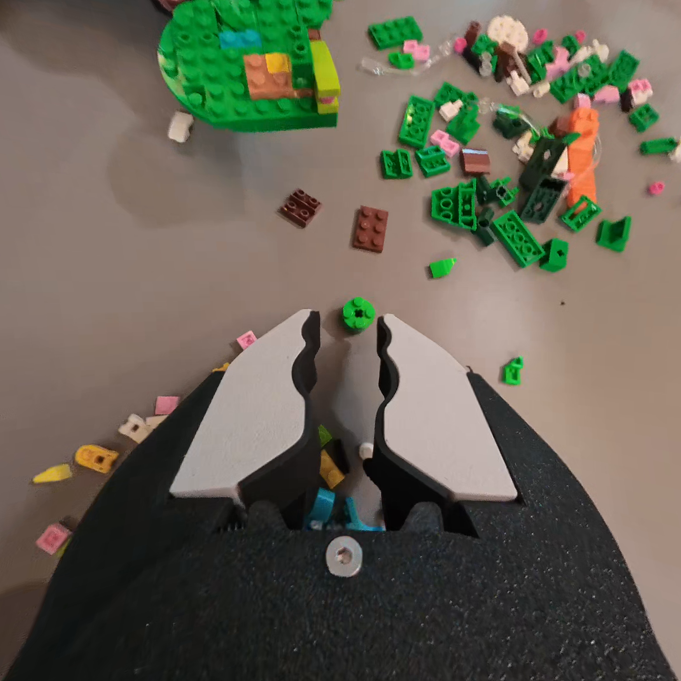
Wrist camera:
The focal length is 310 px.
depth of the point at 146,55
around 179 mm
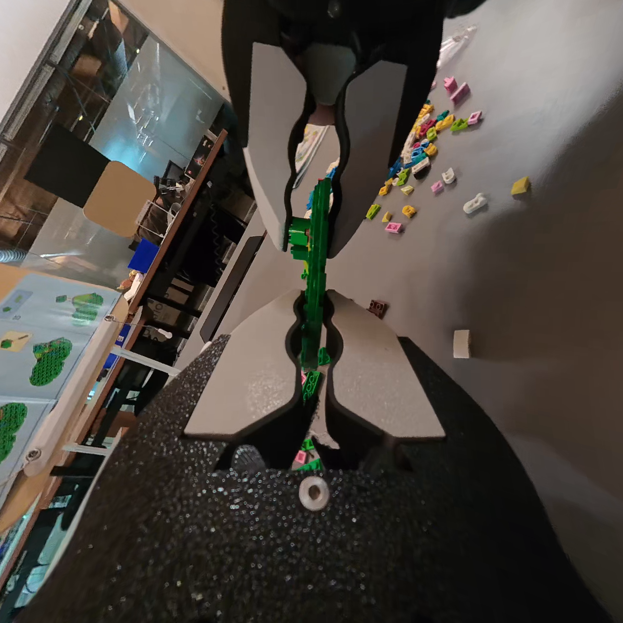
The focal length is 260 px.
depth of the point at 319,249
around 116 mm
